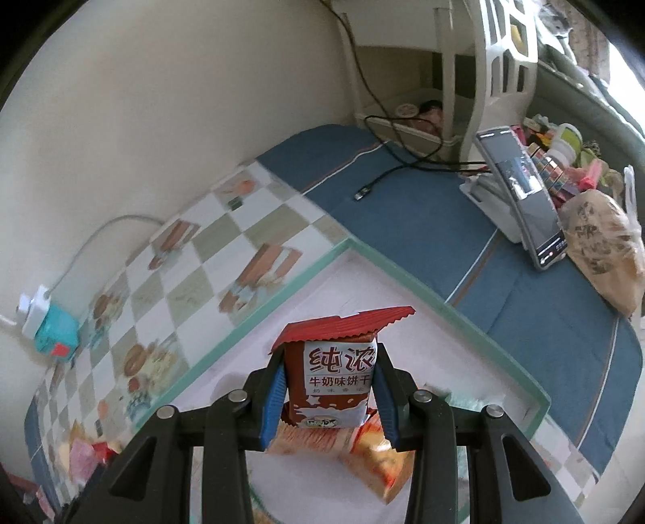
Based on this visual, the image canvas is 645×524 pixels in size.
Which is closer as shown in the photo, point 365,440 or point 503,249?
point 365,440

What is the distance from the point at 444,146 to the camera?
32.1cm

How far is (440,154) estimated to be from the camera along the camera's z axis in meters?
0.317

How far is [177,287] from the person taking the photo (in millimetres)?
272

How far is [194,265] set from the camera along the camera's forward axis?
0.932 ft

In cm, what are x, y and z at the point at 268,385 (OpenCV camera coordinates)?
(-2.1, 3.7, 8.3)

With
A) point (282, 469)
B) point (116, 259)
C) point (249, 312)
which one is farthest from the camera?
point (116, 259)

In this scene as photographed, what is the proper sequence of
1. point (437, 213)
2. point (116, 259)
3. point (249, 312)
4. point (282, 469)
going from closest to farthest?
point (282, 469) < point (249, 312) < point (437, 213) < point (116, 259)

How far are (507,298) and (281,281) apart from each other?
225 millimetres

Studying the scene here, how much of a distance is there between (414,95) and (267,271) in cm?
59.3

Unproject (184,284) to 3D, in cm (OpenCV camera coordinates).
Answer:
(-17.7, 0.0, 27.2)

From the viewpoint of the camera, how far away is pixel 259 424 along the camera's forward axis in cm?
6.6

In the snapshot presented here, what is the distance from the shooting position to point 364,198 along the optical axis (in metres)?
0.285

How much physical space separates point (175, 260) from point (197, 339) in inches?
5.44

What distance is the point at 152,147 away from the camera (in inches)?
10.47

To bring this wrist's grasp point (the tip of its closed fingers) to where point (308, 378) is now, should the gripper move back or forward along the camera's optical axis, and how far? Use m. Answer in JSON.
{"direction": "back", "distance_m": 0.027}

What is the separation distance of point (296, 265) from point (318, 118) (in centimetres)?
35.6

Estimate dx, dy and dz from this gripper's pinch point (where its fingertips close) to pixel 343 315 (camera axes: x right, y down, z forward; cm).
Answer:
(1.3, -0.9, 8.5)

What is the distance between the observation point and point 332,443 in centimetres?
12.8

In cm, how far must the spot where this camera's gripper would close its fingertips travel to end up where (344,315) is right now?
8.6

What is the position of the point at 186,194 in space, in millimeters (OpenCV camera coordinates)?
(-241, -155, 356)

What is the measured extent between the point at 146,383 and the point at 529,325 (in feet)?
1.331

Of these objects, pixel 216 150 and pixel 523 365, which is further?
pixel 216 150

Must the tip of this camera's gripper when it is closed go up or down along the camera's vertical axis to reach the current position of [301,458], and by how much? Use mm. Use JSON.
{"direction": "down", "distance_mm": 98}

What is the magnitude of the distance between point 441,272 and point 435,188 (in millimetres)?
129

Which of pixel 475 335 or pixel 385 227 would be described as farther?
pixel 385 227

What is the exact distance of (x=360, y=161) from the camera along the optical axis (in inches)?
12.91
